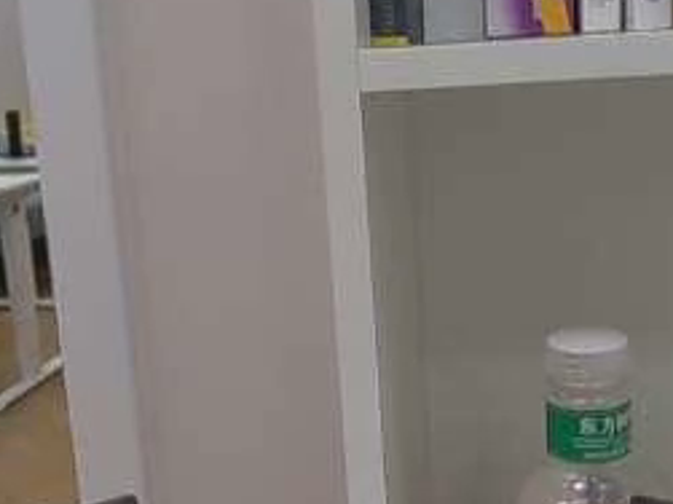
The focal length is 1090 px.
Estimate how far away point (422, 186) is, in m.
0.708
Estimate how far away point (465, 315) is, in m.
0.724
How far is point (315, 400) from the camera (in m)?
0.771
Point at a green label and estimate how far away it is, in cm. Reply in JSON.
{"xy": [585, 435], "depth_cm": 50.5}
